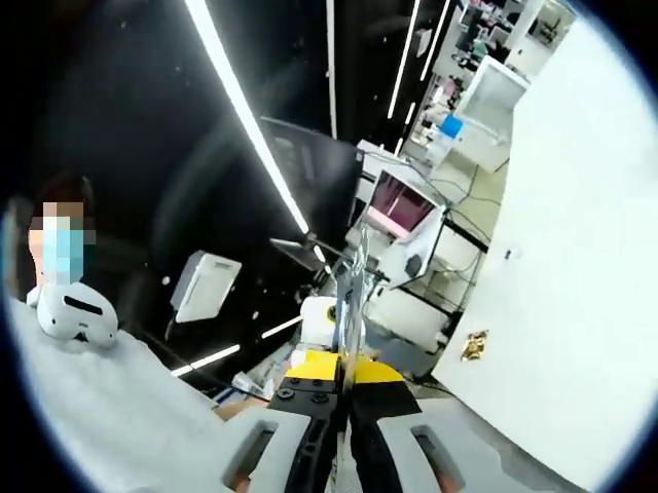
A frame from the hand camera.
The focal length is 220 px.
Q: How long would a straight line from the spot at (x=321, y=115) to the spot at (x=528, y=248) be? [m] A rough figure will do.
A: 3.4
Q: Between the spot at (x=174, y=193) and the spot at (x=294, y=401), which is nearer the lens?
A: spot at (x=294, y=401)
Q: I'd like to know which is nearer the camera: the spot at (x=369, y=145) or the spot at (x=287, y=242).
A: spot at (x=287, y=242)
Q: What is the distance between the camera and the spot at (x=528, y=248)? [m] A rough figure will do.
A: 0.3
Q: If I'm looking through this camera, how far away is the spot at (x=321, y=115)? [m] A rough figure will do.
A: 2.9
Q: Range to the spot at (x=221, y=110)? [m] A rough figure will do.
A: 1.5
